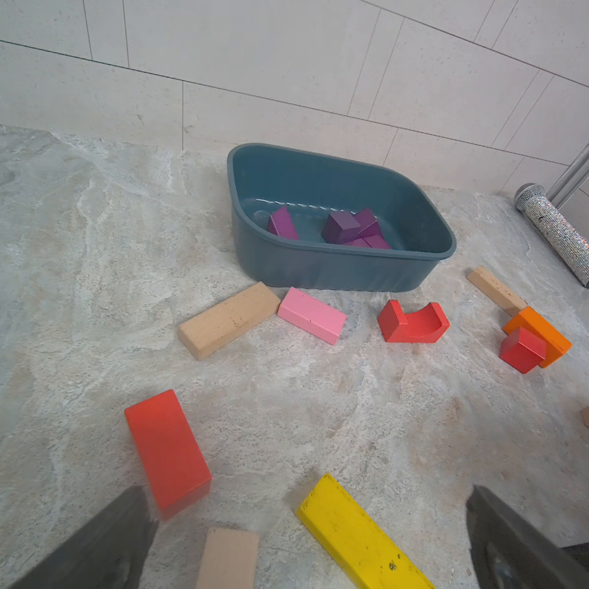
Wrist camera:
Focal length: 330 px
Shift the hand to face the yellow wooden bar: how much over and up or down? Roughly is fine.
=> Right 1 inch, down 5 inches.
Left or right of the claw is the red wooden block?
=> Left.
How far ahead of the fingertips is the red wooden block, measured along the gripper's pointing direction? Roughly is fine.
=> About 3 inches.
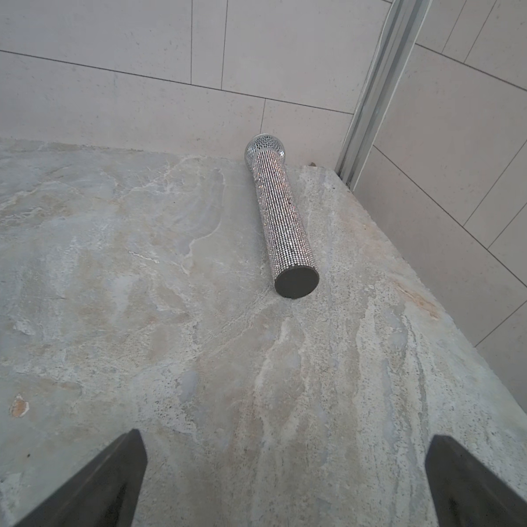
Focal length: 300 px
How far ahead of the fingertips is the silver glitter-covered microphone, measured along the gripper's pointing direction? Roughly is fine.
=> About 8 inches.
